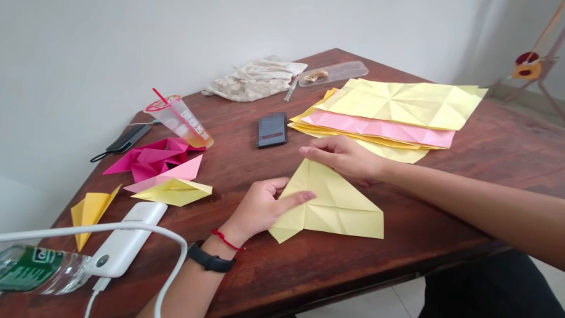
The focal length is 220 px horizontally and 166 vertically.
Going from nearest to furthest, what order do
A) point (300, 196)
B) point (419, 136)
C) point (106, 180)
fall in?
point (300, 196) < point (419, 136) < point (106, 180)

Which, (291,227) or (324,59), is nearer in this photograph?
(291,227)

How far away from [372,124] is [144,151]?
54.0cm

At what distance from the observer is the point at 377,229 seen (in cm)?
30.5

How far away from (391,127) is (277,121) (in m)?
0.26

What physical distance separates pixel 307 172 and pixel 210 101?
0.65m

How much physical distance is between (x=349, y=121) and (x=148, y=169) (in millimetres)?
484

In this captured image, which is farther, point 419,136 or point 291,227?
point 419,136

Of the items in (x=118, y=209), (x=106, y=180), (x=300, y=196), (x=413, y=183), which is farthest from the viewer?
(x=106, y=180)

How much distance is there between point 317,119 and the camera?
0.50m

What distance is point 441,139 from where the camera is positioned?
0.38 m

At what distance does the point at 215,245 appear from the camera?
29.2cm

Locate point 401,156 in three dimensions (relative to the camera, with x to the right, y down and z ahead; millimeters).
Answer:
(205, -7, 381)

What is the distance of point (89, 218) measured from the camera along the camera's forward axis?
47.0 centimetres

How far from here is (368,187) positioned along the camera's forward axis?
0.36 m

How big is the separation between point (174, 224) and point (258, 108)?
44.8cm

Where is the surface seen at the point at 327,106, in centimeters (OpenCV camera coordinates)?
(11.1, -17.1, 51.6)

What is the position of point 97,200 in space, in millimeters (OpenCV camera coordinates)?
(-400, 115, 490)

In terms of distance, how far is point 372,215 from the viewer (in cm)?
30.8

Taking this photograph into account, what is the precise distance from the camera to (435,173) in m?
0.27

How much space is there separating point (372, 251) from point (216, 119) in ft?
1.91

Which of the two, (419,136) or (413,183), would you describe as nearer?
(413,183)

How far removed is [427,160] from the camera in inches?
14.06
